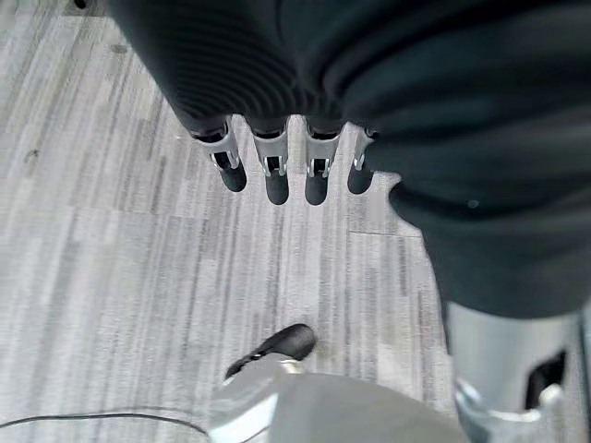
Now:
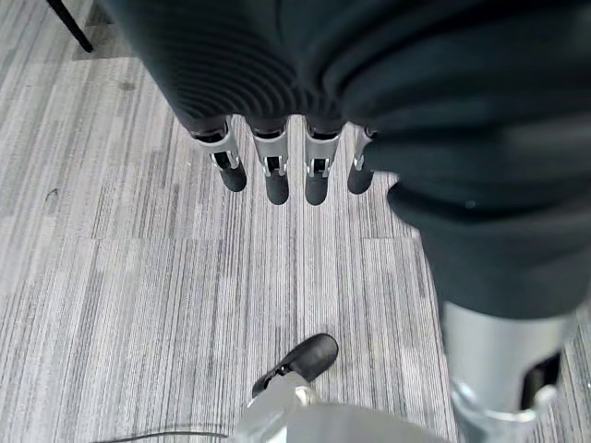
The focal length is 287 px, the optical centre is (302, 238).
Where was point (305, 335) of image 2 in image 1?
[283, 324]
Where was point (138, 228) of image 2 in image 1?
[120, 199]
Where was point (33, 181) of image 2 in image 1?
[12, 140]
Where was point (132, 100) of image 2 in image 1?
[123, 64]
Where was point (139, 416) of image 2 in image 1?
[109, 392]
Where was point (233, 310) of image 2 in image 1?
[212, 292]
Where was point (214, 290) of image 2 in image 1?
[195, 270]
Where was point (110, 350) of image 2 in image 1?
[82, 323]
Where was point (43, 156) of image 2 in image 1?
[25, 114]
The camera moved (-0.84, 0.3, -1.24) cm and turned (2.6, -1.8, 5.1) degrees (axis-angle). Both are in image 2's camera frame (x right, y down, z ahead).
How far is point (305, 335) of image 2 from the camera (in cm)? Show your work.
In image 1: (283, 324)
Lens distortion: small
Without the rotation = (283, 324) rotated by (-2.6, 1.8, -5.1) degrees = (300, 339)
Parallax in x = 300 - 305 = -5 px, too small to triangulate
Depth ≈ 55.7 cm
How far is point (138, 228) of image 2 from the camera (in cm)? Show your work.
In image 1: (120, 199)
Lens distortion: small
Without the rotation = (120, 199) rotated by (-2.6, 1.8, -5.1) degrees = (131, 228)
Parallax in x = 131 - 138 = -7 px, too small to triangulate
Depth ≈ 61.6 cm
